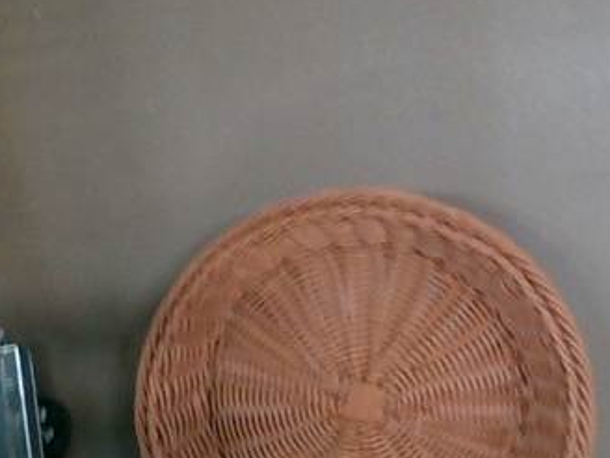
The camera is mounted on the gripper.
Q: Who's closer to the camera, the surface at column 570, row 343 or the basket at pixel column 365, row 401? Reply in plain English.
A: Of the surface at column 570, row 343 and the basket at pixel column 365, row 401, the lower depth value goes to the surface at column 570, row 343.
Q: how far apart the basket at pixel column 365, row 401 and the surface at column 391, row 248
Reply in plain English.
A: Going straight from the basket at pixel column 365, row 401 to the surface at column 391, row 248 covers 10.9 centimeters.
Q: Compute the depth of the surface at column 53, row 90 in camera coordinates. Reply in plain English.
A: Relative to the camera, the surface at column 53, row 90 sits at a depth of 51.3 centimeters.
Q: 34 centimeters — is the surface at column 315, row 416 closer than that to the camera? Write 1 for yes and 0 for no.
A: 0
